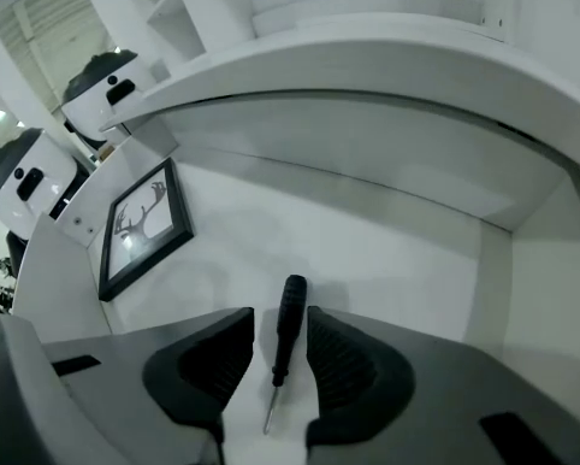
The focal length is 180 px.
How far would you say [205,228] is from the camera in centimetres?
18.8

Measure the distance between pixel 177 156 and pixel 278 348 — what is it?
0.367 m

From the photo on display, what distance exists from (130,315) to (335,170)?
0.277 m

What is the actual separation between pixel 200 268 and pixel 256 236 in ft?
0.212

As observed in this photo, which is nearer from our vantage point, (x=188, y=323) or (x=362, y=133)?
(x=188, y=323)

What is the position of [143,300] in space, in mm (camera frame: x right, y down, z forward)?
(-158, 78, 158)

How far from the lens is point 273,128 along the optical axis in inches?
6.55

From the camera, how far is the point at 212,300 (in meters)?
0.146

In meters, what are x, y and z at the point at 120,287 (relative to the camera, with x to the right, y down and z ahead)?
(-0.204, 0.072, 0.165)

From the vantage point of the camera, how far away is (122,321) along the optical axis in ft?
0.491

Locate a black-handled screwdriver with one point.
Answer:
(289,323)

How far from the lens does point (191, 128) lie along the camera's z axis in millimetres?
241

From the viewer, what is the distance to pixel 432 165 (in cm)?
11.3

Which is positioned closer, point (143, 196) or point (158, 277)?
point (158, 277)

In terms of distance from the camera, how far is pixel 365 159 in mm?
147

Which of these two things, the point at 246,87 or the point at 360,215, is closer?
the point at 246,87

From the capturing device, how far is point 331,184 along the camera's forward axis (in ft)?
0.586

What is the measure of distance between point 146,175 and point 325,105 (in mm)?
327
